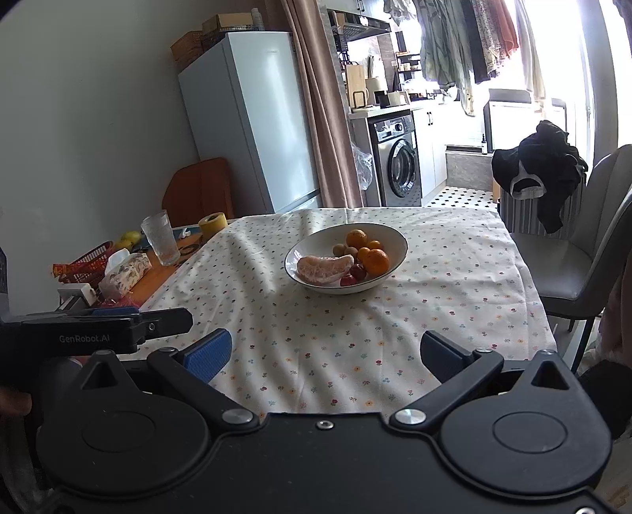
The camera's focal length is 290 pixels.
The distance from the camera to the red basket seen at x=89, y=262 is 25 in.
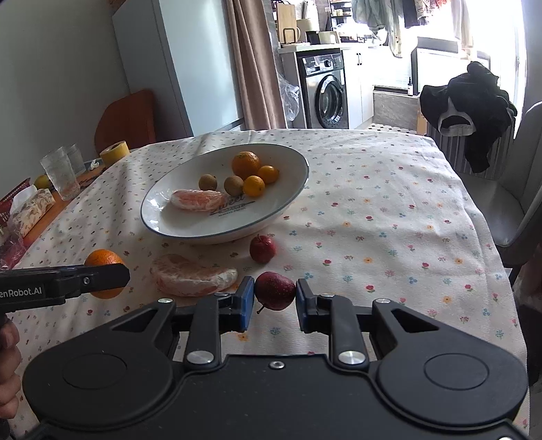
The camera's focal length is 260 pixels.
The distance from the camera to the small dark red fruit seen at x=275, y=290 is 5 in.
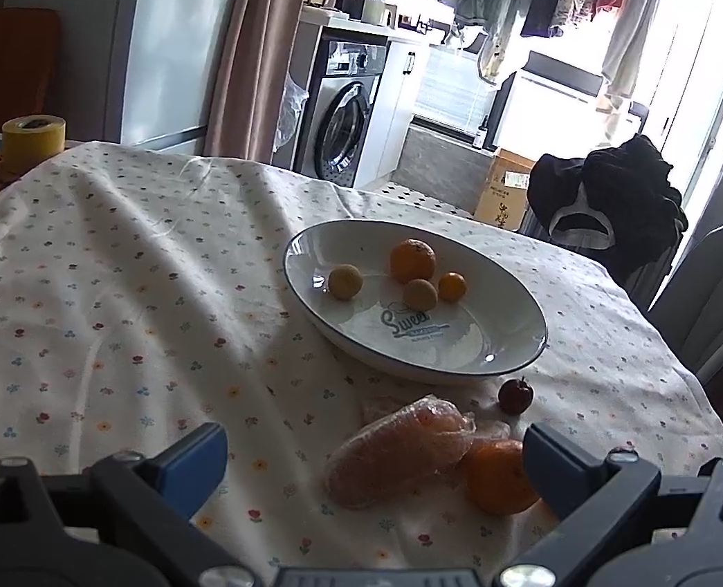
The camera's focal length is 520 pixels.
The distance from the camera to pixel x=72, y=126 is 38 in.
